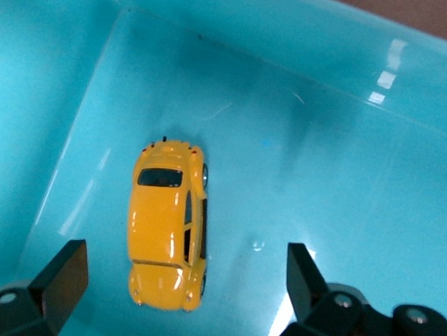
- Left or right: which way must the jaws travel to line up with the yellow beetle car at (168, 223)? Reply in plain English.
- In the photo, the yellow beetle car at (168, 223) is found to the left of the gripper.
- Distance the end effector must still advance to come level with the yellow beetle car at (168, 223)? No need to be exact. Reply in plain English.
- The approach-axis offset between the TCP and the yellow beetle car at (168, 223) is 3 centimeters.
